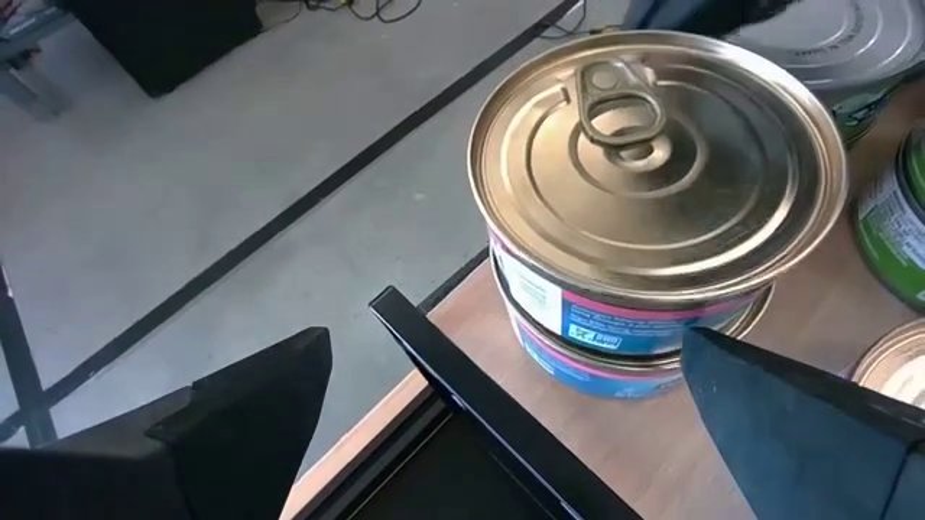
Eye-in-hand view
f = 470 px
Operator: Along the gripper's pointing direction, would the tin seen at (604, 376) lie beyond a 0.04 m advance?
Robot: no
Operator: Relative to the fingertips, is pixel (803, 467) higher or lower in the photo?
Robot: lower
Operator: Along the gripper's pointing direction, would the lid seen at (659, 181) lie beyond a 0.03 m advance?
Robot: no
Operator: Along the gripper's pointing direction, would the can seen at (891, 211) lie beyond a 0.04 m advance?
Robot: yes
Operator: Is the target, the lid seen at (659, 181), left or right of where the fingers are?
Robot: right
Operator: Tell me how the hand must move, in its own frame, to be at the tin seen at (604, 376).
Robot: right: 1.3 in; down: 1.0 in; forward: 1.0 in
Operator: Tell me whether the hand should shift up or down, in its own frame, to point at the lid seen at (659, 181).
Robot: up
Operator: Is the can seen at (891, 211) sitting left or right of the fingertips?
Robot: right
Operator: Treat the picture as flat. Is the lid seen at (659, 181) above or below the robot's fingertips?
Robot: above
